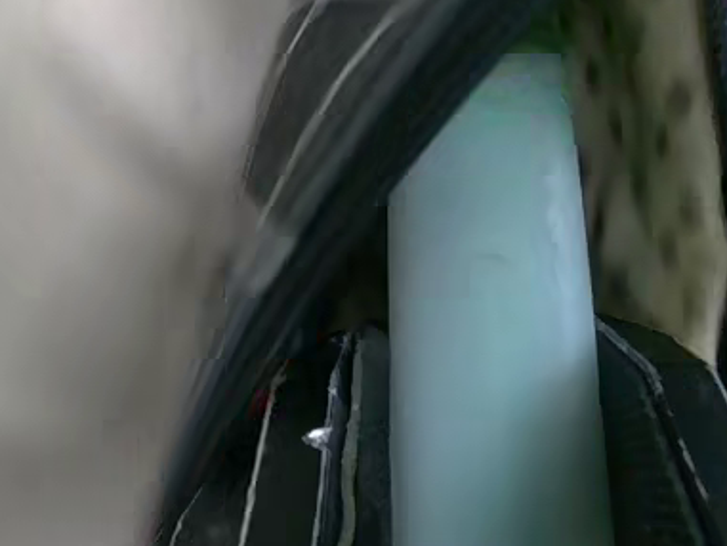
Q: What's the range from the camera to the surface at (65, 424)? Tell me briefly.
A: Roughly 0.156 m from the viewpoint.
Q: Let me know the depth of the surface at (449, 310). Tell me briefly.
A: 0.083 m or so.
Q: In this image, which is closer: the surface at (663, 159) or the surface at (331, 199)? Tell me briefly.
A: The surface at (331, 199) is closer.
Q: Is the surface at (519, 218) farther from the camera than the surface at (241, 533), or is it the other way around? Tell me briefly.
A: Probably the surface at (519, 218).
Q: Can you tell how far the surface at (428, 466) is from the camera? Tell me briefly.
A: The depth is 0.078 m.
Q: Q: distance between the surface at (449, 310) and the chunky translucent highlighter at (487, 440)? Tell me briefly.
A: Around 0.015 m, point to point.
